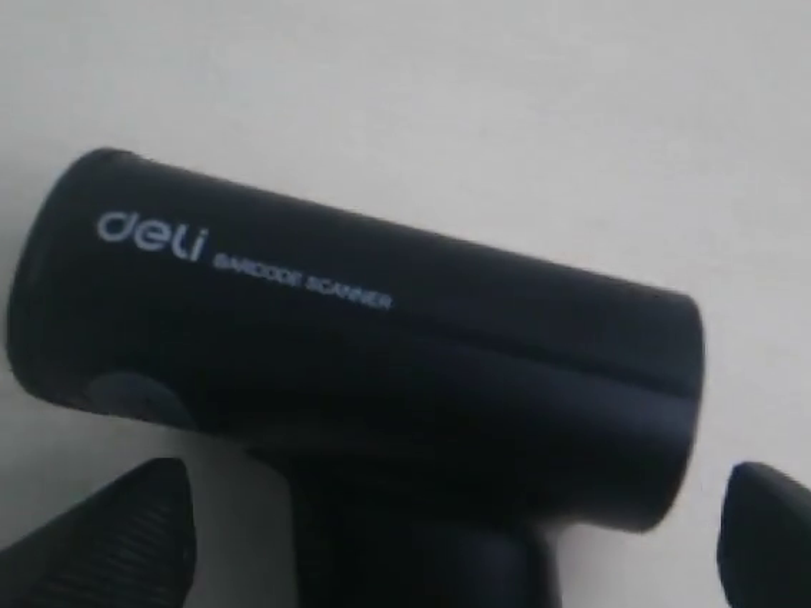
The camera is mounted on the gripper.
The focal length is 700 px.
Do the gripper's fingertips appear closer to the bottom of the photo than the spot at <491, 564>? No.
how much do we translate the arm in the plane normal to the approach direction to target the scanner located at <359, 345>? 1.2 cm left / 3.6 cm up.
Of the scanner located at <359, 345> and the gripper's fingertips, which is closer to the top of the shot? The scanner located at <359, 345>.
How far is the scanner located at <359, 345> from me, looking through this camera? 9.2 cm.
